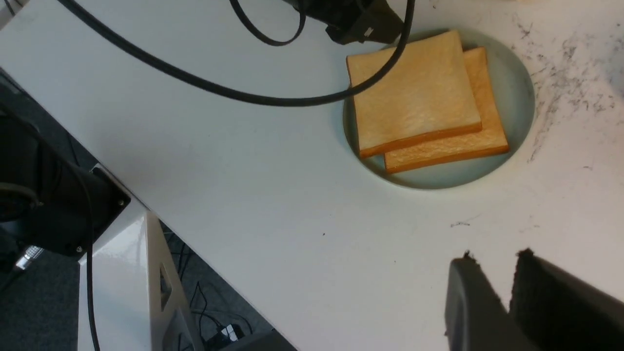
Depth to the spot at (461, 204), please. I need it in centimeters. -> 41.9cm
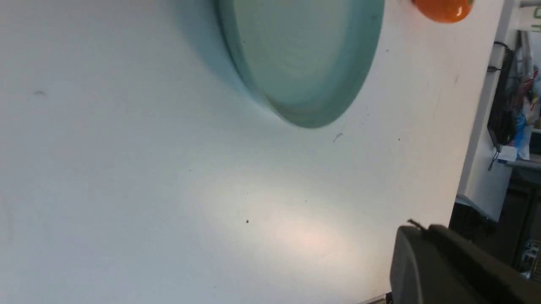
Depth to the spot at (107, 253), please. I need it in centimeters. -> 18.3cm
